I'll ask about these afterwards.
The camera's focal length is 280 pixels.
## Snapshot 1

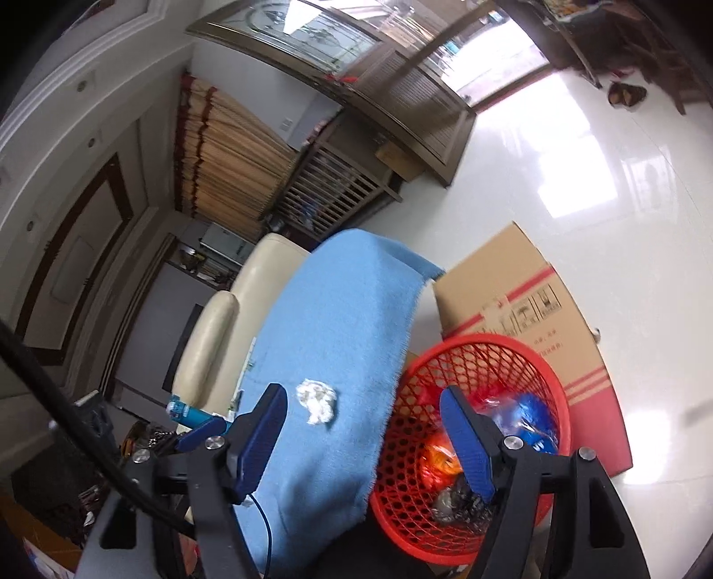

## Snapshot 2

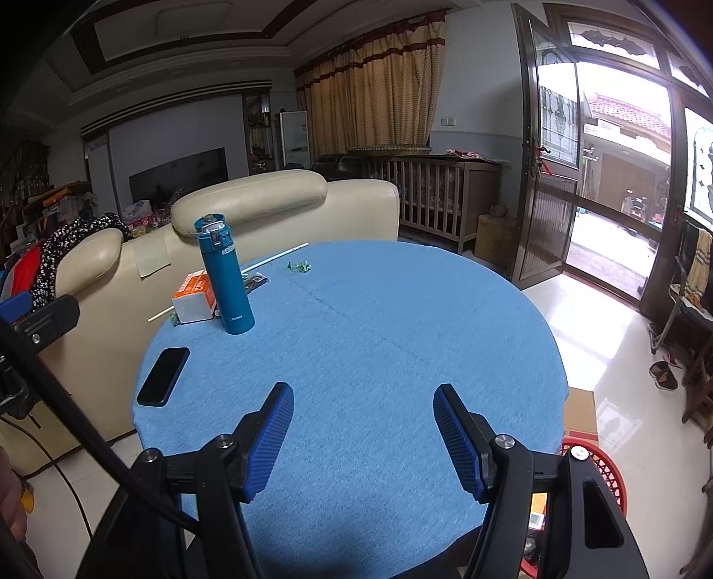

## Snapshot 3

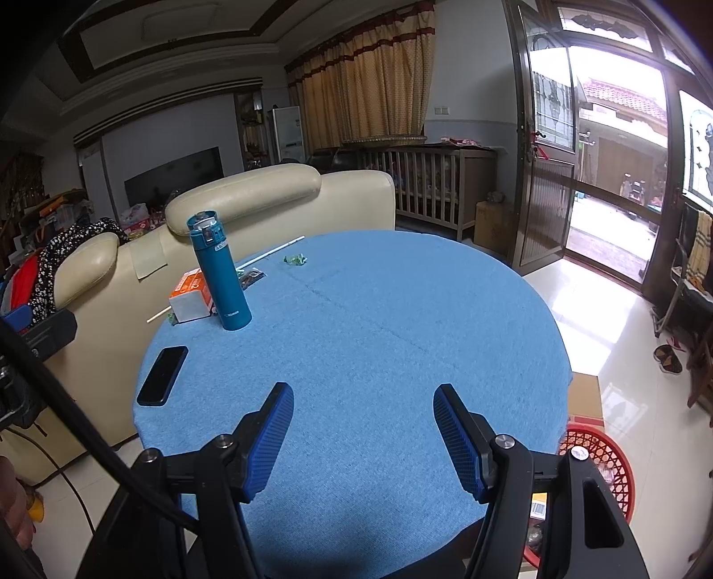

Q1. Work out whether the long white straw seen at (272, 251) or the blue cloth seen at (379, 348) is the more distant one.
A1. long white straw

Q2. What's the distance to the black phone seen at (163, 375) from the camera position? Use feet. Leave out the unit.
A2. 1.3

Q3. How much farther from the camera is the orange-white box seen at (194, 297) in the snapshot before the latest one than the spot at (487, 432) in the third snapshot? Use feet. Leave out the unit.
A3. 1.4

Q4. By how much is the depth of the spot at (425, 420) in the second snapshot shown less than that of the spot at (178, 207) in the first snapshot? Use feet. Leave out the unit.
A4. 12.3

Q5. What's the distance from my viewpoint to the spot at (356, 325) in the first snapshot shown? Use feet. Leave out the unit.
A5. 1.3

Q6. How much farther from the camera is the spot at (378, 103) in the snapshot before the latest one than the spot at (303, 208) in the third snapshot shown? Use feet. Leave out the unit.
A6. 5.9

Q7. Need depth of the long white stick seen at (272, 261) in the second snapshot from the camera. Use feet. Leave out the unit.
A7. 2.6

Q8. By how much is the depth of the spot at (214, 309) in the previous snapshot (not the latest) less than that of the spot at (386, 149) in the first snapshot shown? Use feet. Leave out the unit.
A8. 4.4

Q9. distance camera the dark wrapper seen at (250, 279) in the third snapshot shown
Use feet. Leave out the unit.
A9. 2.1

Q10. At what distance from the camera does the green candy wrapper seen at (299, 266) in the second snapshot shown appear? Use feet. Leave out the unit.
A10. 2.4

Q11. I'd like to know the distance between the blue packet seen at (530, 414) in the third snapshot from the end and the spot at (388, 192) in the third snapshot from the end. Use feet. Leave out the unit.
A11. 7.0

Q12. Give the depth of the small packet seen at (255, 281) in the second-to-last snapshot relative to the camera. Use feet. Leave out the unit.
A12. 2.2

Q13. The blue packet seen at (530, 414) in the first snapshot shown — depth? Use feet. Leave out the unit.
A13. 0.8

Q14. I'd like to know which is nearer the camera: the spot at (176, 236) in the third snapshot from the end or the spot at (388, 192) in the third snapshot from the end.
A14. spot at (388, 192) in the third snapshot from the end

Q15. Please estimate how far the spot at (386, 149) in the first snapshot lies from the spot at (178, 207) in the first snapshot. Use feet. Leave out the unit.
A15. 14.2

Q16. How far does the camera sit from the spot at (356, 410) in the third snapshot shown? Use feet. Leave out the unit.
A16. 1.1

